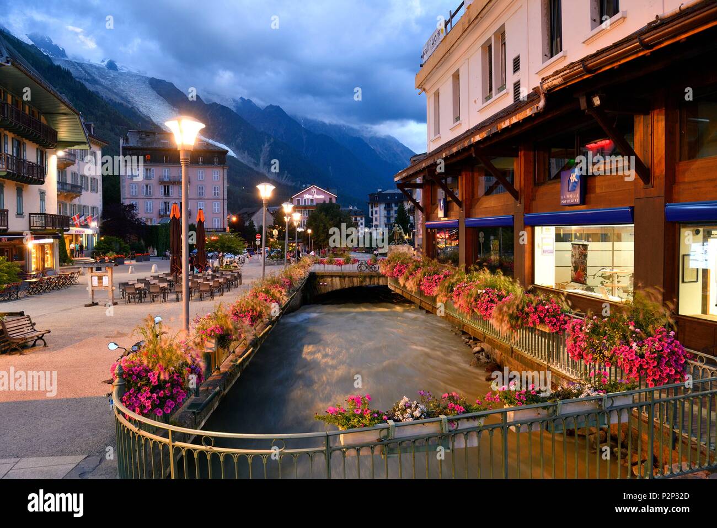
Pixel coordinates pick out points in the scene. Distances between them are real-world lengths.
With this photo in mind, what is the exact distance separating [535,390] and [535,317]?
8.57 feet

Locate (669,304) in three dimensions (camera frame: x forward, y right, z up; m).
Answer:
(7.24, 5.14, -0.66)

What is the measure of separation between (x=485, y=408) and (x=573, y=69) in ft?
19.8

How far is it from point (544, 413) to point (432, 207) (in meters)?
16.8

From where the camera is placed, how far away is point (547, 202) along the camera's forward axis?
40.0ft

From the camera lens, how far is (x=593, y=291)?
1091cm

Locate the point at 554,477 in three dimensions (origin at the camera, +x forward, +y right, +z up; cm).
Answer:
(647, 290, -315)

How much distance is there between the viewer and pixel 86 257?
162ft

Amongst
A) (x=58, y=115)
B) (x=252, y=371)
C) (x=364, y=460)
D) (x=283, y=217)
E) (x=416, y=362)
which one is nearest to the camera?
(x=364, y=460)

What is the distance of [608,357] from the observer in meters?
6.61

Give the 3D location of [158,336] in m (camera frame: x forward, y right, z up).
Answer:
(6.55, -3.00, -1.08)

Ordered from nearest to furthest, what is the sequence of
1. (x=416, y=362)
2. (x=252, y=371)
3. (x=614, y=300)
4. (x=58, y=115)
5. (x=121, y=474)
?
(x=121, y=474)
(x=614, y=300)
(x=252, y=371)
(x=416, y=362)
(x=58, y=115)

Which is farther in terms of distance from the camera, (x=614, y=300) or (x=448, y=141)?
(x=448, y=141)

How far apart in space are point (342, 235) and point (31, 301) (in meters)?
37.3

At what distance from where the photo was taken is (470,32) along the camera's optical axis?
1681 centimetres

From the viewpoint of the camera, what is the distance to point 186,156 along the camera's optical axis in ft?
28.1

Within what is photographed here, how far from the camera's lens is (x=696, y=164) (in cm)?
771

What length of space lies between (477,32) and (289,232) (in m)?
61.8

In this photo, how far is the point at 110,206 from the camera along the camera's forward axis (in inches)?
2363

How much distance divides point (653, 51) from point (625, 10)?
320 centimetres

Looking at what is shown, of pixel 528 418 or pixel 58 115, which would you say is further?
pixel 58 115

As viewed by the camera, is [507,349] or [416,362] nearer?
[507,349]

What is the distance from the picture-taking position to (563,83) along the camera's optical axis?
8.00 metres
